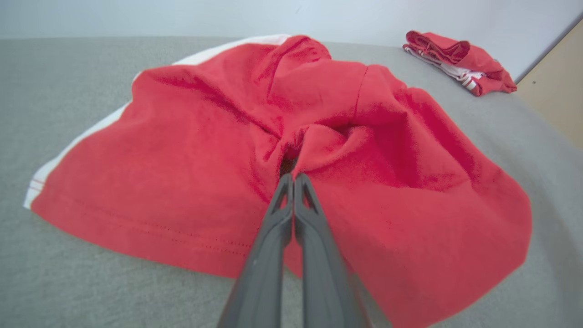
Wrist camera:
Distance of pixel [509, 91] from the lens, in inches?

The camera is separated from pixel [509, 91] by 16.8 inches.

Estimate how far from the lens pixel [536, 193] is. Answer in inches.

Relative to the camera, pixel [536, 193] sits at a depth of 9.7 inches.

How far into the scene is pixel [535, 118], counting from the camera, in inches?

The z-distance from the camera to pixel [535, 118] is 15.1 inches.

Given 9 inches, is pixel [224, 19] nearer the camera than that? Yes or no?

No

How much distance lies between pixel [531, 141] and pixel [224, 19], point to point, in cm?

distance from pixel [531, 141] to pixel [224, 19] is roughly 56.1 centimeters

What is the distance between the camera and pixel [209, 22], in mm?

In camera coordinates, pixel [209, 22] has a depth of 421 millimeters.

